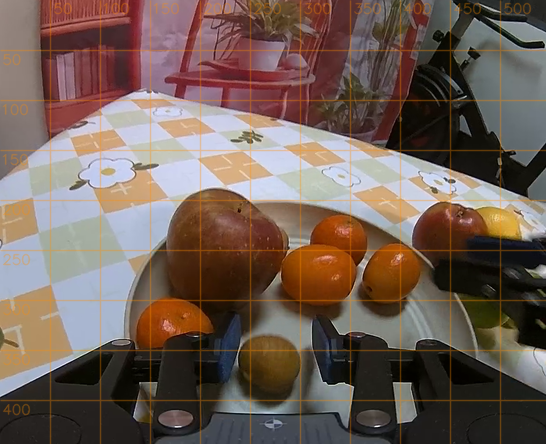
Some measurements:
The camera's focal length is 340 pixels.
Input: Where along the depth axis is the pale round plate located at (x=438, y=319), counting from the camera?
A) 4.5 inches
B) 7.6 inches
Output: B
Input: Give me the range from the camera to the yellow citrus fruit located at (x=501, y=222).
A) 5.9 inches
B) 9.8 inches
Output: B
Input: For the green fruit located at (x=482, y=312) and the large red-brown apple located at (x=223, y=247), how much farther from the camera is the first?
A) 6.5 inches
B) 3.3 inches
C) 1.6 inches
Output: C
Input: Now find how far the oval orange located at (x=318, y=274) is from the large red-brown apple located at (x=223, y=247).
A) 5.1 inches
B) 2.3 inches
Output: B
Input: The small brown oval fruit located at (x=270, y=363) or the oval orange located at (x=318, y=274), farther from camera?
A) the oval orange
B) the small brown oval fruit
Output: A
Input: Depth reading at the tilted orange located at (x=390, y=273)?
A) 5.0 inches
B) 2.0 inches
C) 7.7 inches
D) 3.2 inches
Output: C
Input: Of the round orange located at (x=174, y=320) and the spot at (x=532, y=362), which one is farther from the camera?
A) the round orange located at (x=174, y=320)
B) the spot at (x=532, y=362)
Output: B
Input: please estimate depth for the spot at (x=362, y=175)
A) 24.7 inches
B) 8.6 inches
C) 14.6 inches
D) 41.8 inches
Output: C
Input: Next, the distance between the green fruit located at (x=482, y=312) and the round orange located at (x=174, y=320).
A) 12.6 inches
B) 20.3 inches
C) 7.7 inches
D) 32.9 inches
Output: C
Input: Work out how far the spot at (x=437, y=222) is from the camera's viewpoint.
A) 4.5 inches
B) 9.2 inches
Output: B
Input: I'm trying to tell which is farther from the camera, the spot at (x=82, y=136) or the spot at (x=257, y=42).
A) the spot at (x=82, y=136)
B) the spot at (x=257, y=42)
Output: B
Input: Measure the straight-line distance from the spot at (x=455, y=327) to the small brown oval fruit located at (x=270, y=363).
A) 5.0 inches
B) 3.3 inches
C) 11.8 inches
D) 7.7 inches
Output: A
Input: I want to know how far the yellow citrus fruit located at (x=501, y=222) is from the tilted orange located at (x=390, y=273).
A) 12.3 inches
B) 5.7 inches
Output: B
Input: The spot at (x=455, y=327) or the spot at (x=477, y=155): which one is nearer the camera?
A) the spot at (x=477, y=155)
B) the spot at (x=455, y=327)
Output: B
